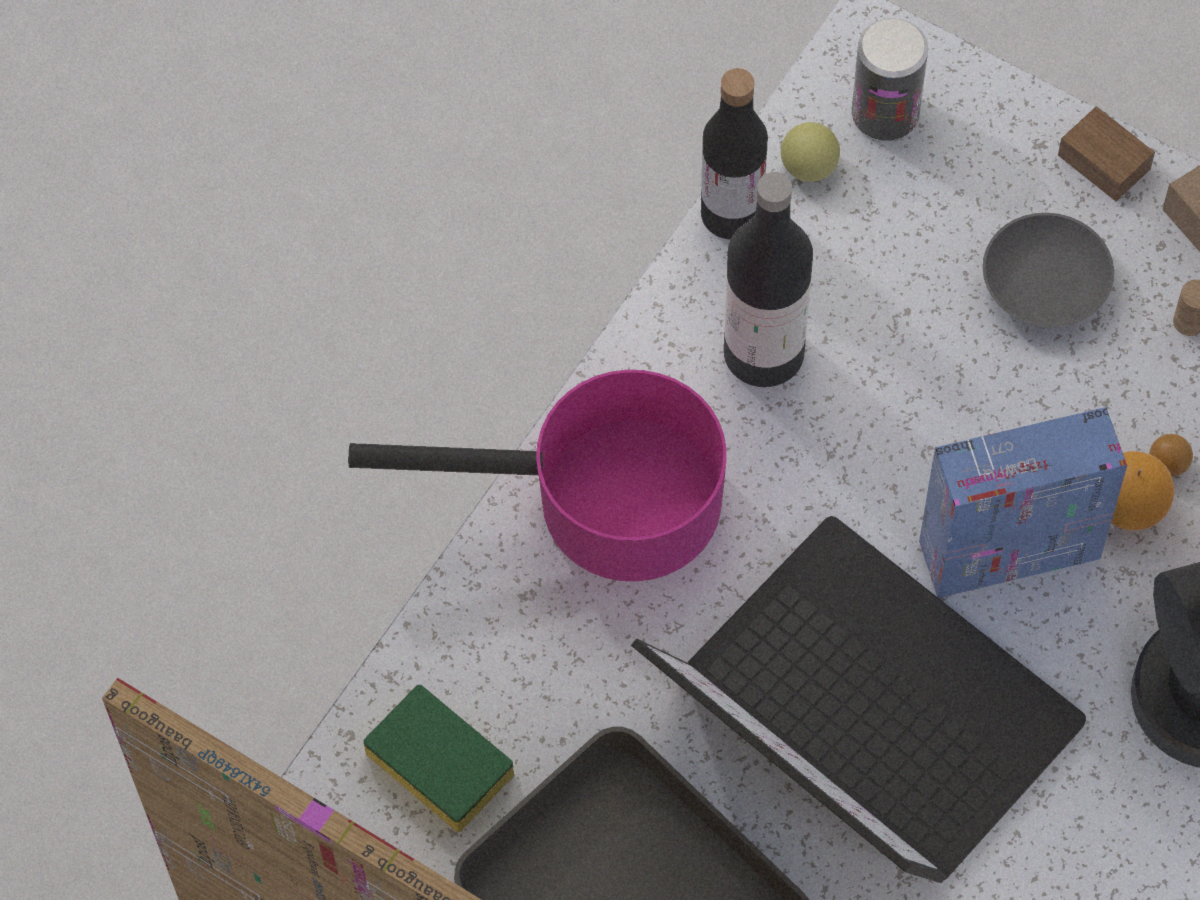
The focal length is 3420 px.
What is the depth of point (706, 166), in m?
3.16
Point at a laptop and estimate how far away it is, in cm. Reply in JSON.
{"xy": [879, 701], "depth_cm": 302.9}
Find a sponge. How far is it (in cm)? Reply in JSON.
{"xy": [439, 757], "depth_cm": 299.1}
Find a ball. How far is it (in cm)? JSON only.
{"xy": [810, 151], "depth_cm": 323.4}
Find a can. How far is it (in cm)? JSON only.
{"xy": [889, 79], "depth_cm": 319.6}
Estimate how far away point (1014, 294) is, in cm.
321.8
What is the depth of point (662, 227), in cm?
431.8
